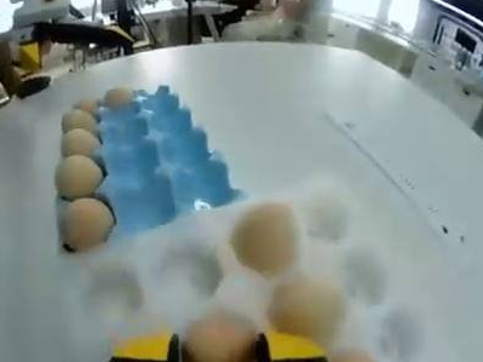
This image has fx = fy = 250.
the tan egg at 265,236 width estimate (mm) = 42
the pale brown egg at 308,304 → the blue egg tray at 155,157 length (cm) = 16.8
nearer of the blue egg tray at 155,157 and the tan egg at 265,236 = tan egg
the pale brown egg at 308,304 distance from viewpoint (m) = 0.122
